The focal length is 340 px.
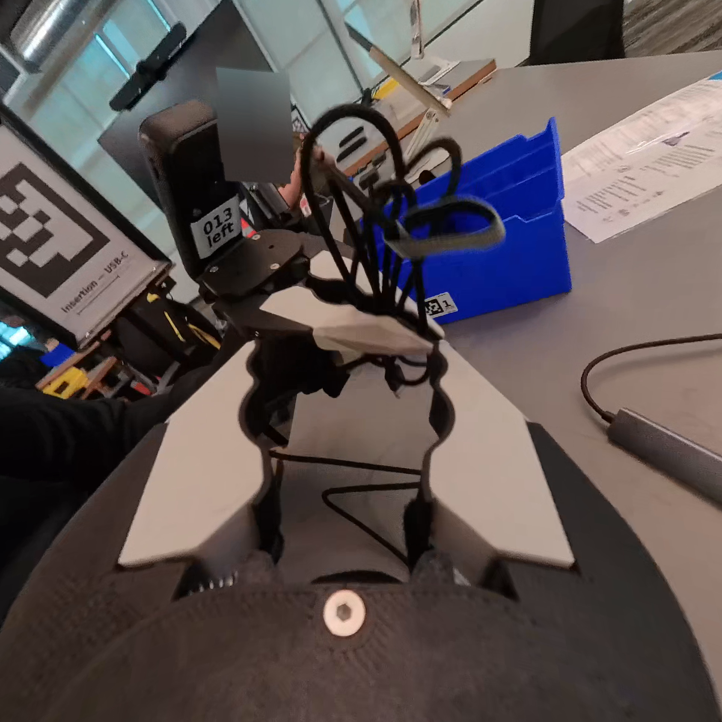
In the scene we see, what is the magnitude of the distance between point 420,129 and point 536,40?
721 millimetres

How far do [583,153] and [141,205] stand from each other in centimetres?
539.1

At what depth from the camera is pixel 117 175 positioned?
14.304 feet

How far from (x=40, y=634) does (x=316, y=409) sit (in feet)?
1.330

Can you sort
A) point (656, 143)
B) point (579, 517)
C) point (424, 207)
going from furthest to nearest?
point (656, 143) → point (424, 207) → point (579, 517)

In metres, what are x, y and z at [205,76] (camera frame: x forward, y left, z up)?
(2.903, 1.302, 2.322)

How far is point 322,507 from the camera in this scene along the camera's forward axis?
329mm

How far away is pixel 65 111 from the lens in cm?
405.9

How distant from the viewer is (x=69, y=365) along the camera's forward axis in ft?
7.007

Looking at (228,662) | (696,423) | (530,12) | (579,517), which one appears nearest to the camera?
(228,662)

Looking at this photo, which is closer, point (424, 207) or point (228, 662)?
point (228, 662)

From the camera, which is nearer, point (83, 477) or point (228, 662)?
point (228, 662)

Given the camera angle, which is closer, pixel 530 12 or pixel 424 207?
pixel 424 207

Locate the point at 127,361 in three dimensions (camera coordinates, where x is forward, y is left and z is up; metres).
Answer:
(1.996, 1.400, -0.015)

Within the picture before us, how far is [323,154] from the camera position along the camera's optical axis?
159.5cm

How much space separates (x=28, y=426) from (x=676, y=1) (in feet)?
15.267

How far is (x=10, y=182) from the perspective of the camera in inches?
21.22

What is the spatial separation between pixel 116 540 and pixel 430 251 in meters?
0.113

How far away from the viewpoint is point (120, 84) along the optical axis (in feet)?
13.114

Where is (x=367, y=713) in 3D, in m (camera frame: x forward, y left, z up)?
(0.039, -0.001, -0.042)

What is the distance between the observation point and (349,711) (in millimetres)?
39

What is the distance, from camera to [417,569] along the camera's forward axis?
0.192 ft

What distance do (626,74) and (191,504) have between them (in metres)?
0.982
